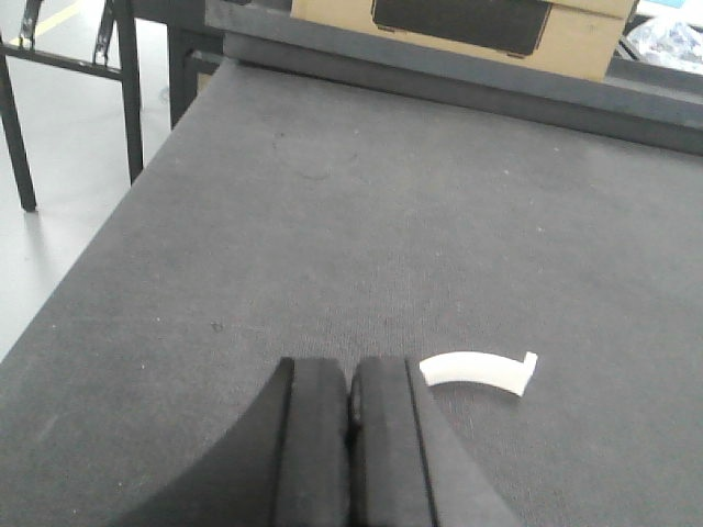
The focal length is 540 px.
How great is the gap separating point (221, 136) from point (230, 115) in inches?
2.36

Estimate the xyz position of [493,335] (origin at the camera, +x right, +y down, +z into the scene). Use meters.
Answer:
(0.136, 0.080, 0.473)

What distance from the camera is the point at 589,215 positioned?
26.03 inches

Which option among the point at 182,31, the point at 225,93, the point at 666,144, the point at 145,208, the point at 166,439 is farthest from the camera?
the point at 182,31

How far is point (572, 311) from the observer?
1.691 feet

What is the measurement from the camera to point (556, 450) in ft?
1.28

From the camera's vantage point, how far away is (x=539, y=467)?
37.8cm

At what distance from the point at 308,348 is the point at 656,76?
0.99m

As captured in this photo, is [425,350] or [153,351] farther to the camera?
[425,350]

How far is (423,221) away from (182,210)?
25.5 cm

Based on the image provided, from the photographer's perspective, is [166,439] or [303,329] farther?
[303,329]

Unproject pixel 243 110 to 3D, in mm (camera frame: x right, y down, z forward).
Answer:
(-129, -182, 739)

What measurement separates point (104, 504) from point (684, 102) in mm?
897

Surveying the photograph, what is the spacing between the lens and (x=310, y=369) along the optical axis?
102 millimetres

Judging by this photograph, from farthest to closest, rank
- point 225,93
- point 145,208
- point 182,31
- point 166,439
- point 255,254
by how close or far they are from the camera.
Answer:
point 182,31 > point 225,93 > point 145,208 > point 255,254 > point 166,439

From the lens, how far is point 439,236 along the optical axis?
1.890ft

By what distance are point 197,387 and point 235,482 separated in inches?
13.02

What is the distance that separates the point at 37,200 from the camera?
185.2cm

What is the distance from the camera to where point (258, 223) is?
54.6 centimetres

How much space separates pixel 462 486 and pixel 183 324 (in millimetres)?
381

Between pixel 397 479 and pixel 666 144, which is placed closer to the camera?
pixel 397 479

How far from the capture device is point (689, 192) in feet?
2.48

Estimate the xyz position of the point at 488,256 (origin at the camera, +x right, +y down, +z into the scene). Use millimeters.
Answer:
(156, 13, 561)
